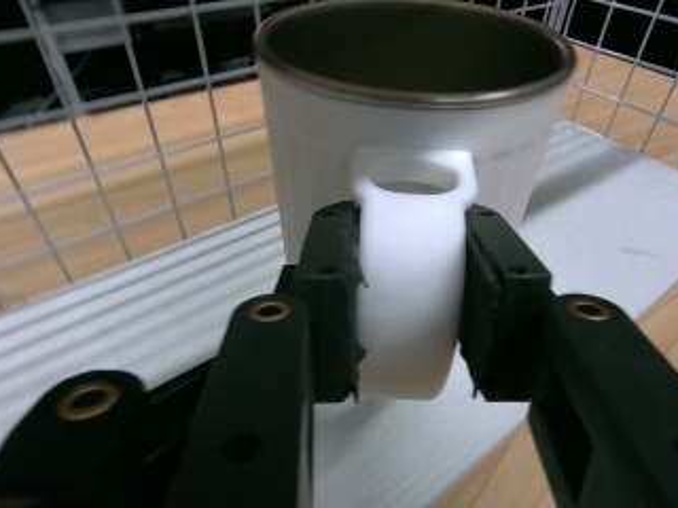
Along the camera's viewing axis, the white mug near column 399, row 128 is 4 inches out.
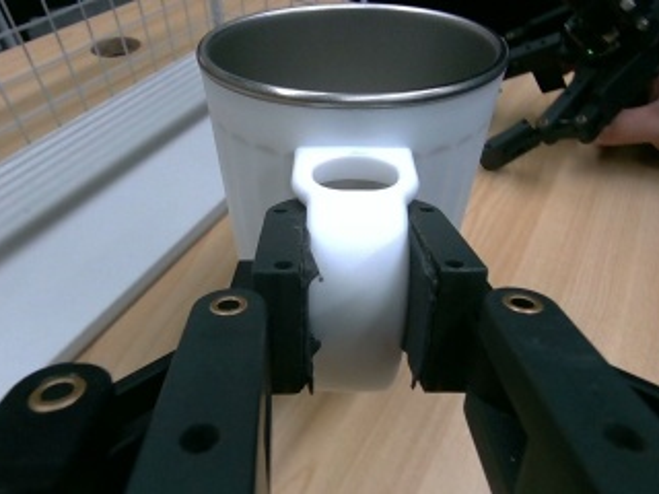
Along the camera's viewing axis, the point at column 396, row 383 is 8 inches out.
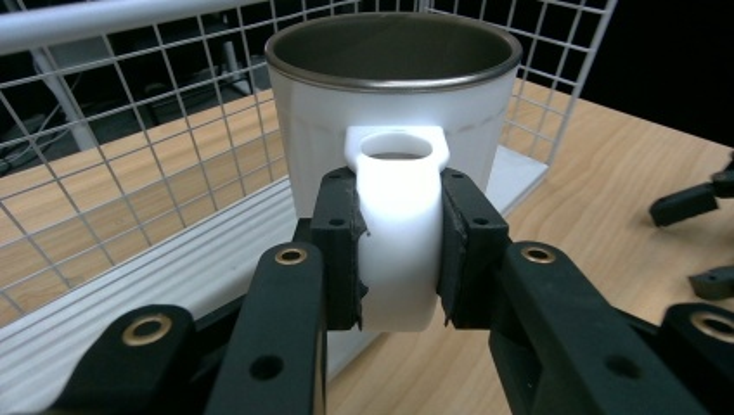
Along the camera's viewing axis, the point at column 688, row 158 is 15 inches out.
